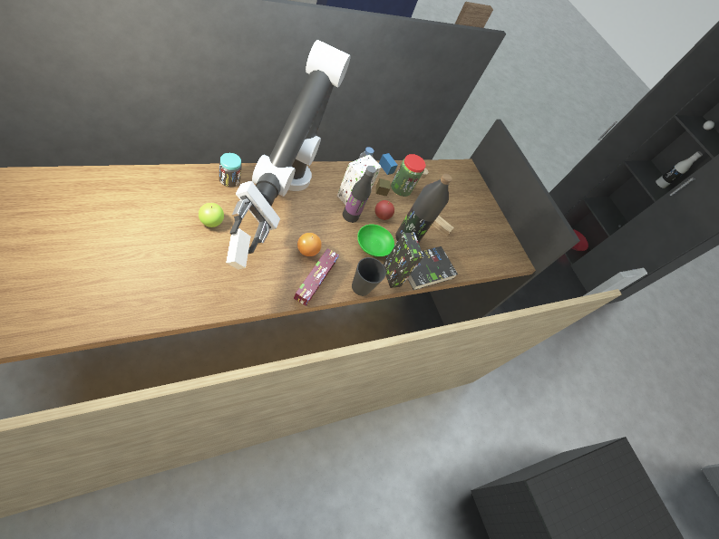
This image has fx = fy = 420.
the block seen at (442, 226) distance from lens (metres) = 1.5
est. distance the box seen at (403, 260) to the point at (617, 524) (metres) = 1.2
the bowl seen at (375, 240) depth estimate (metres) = 1.4
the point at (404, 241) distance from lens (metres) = 1.2
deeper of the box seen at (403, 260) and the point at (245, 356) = point at (245, 356)
